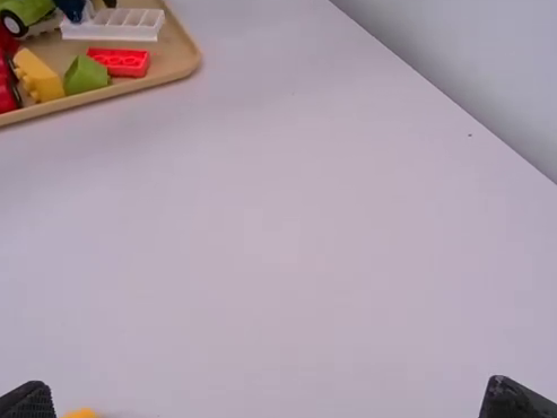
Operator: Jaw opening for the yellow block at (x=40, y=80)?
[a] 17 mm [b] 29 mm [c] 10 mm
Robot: b
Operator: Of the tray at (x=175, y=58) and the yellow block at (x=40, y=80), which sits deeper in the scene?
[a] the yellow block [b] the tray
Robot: b
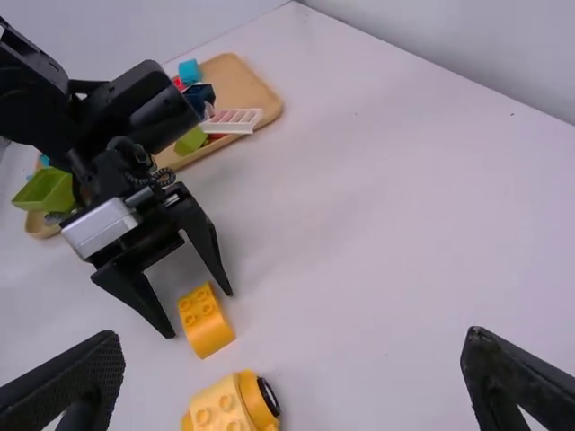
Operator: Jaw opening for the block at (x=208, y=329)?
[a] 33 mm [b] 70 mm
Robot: a
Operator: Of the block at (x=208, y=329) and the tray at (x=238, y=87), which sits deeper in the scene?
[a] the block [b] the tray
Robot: b
